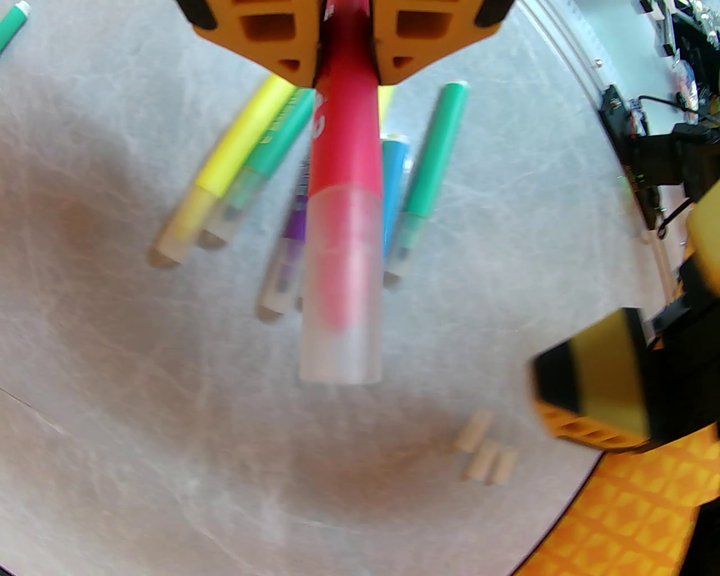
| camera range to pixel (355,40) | 8 cm |
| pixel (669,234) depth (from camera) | 42 cm |
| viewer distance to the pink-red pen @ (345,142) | 7 cm |
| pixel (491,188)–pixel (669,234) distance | 43 cm |
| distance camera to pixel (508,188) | 25 cm |
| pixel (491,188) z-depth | 25 cm |
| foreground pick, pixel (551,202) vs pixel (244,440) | pixel (244,440) |
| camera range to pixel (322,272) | 7 cm |
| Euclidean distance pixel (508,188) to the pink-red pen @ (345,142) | 21 cm |
